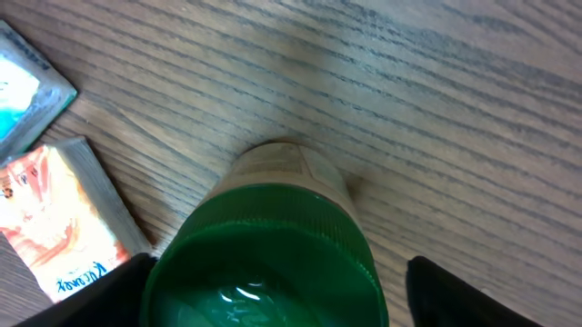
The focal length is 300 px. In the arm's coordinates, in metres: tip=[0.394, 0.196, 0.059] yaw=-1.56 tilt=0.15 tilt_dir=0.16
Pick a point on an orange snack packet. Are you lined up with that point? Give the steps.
Orange snack packet: pixel (69, 248)
Where the gripper would land: (287, 270)
Offset right in the picture ≈ -0.106 m
Offset up in the picture ≈ -0.020 m (measured in the arm's xy plane; from this camera angle, the point appears above the landing spot)
Picture right, in the arm's axes = (cos(yaw), sin(yaw)) = (cos(-1.56), sin(-1.56)) = (0.011, -1.000)
Picture up, in the arm's axes = (-sin(yaw), cos(yaw)) = (1.000, 0.011)
Move = offset right × picture right + offset up × picture up = -0.106 × (0.011, -1.000) + (-0.020) × (1.000, 0.011) = (-0.021, 0.106) m
Target = tip + move = (0.394, 0.196) + (-0.021, 0.106) = (0.373, 0.302) m
Length of the move = √((-0.021)² + 0.106²) = 0.108 m
Lined up (within 0.02 m)? 0.108 ≥ 0.02, so no
